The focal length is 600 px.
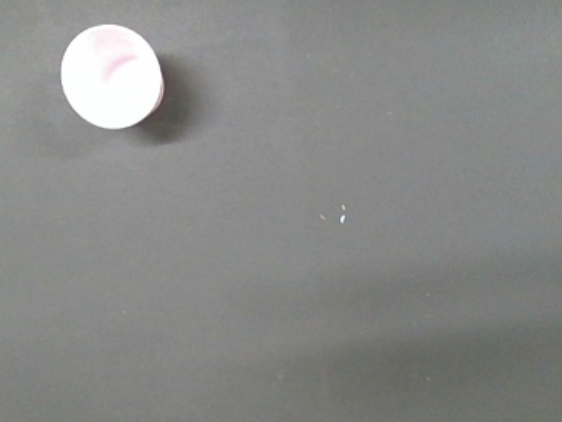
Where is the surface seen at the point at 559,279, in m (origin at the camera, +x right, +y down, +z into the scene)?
(0.269, 0.067, 0.579)

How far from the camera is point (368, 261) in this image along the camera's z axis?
0.570 meters

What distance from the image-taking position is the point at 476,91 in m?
0.556

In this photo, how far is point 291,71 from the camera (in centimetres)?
54.8

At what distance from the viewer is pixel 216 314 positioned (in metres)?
0.569

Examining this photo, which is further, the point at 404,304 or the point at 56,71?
the point at 404,304

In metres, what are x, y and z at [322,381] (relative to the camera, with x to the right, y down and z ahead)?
(0.041, 0.169, 0.580)

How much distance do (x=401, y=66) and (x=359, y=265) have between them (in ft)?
0.605

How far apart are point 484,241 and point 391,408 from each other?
7.43 inches

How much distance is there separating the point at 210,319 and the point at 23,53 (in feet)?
0.965

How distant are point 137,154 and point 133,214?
0.056 meters

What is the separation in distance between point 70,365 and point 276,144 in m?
0.294

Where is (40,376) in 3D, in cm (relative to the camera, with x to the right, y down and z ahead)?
(-23.8, 16.3, 56.9)

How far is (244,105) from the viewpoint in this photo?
0.550 metres

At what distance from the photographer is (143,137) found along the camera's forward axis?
1.802 ft

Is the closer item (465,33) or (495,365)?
(465,33)

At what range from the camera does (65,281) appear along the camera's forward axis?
560mm

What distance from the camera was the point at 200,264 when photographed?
563 millimetres

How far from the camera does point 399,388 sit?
58.5cm

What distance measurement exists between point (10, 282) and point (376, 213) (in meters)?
0.354
